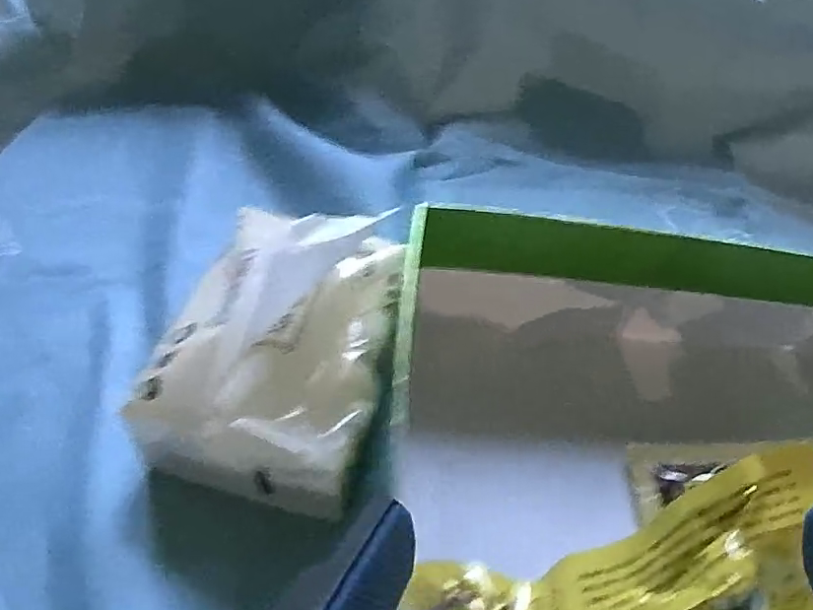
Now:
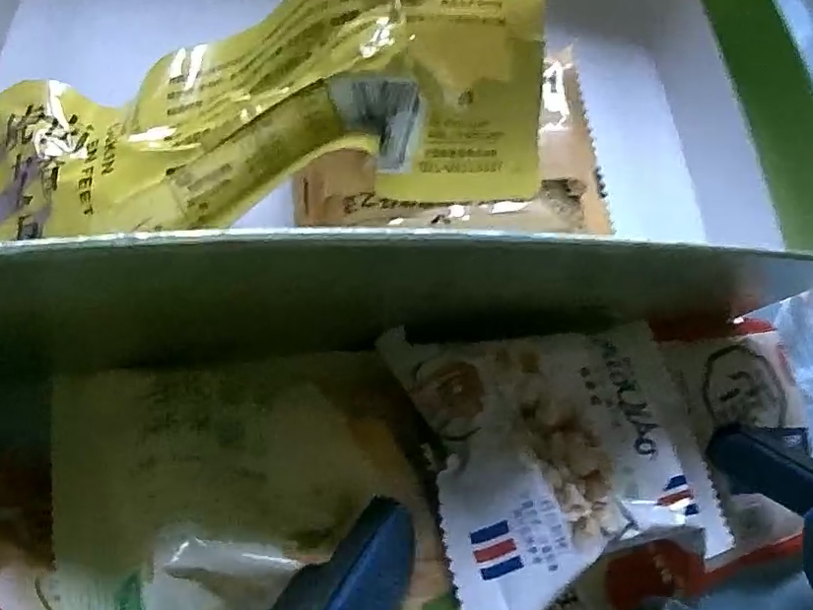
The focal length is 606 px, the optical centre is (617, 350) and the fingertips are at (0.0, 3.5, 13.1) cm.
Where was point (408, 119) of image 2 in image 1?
[758, 604]
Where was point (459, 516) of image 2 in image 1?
out of view
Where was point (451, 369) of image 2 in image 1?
out of view
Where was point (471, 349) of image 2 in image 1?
out of view
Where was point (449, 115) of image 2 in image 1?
[781, 590]
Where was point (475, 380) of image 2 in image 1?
out of view
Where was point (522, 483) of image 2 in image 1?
out of view
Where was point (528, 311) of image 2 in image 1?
out of view
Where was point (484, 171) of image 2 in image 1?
out of view
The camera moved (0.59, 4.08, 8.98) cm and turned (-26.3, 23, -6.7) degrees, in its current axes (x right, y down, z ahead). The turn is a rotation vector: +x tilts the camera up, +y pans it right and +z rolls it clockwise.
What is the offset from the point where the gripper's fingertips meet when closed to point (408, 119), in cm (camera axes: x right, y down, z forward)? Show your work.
Match in image 1: (758, 604)
Lens distortion: too large to triangulate
Depth ≈ 11.7 cm
Right of the camera ≈ -4.5 cm
Down from the camera ≈ -4.9 cm
Offset = (right, down, depth) - fingertips = (-4.5, -4.9, 11.7) - (0.0, 3.5, 13.1) = (-4.5, -8.4, -1.4) cm
Between the fingers? no
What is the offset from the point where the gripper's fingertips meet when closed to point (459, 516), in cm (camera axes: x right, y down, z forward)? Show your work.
Match in image 1: out of view, so can't triangulate
Depth ≈ 11.4 cm
Right of the camera ≈ -3.1 cm
Down from the camera ≈ 3.3 cm
Offset = (right, down, depth) - fingertips = (-3.1, 3.3, 11.4) - (0.0, 3.5, 13.1) = (-3.1, -0.2, -1.7) cm
Between the fingers? maybe
